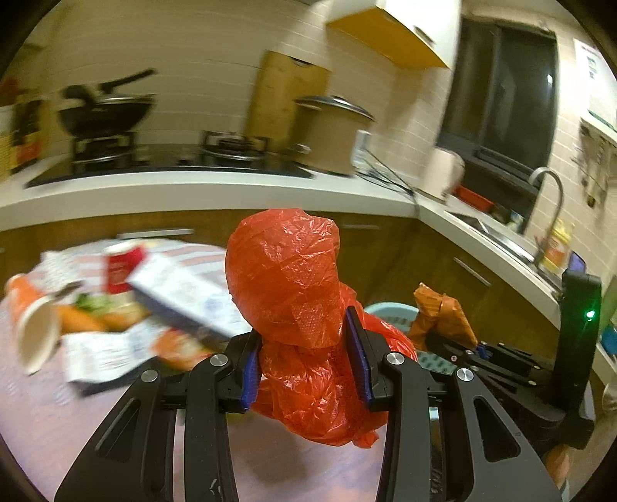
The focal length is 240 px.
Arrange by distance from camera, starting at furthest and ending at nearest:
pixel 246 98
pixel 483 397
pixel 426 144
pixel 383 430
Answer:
pixel 426 144, pixel 246 98, pixel 383 430, pixel 483 397

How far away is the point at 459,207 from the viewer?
3.143 feet

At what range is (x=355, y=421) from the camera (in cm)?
8.4

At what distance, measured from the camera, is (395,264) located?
81.7cm

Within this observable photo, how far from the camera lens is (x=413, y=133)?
1035 millimetres

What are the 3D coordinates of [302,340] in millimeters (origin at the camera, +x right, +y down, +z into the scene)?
(-2, 34, 91)

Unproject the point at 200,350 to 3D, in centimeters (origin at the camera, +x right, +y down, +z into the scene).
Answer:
(-11.0, 9.5, 20.9)

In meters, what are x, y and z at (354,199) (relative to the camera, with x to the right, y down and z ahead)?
(0.110, -0.139, 0.554)

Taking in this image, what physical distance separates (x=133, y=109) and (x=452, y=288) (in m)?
1.02

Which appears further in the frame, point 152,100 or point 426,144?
point 426,144

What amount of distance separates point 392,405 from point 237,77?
1029 millimetres

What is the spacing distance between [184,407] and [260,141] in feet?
2.45

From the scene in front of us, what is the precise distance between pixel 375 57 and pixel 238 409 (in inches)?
55.45

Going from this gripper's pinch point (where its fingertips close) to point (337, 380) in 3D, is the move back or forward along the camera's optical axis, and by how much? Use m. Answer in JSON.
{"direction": "back", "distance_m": 0.036}

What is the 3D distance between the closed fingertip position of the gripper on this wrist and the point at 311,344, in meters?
0.04

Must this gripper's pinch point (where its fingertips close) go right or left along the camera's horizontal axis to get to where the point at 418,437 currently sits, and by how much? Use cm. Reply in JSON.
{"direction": "right", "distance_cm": 2.9}

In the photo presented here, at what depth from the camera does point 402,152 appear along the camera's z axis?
1084 millimetres

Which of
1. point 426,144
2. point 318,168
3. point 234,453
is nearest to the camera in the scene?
point 234,453

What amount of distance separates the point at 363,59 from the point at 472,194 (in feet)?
2.89

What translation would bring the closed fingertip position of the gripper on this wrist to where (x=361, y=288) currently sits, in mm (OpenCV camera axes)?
(187, 76, 678)

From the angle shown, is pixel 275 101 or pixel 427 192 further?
pixel 427 192

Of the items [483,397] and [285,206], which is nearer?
[483,397]

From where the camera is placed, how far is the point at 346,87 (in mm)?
923

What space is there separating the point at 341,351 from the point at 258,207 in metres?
0.39

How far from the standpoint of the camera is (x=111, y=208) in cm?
28.8

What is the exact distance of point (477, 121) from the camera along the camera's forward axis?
95.4 cm

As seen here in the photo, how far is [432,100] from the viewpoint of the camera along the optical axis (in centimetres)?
96.0
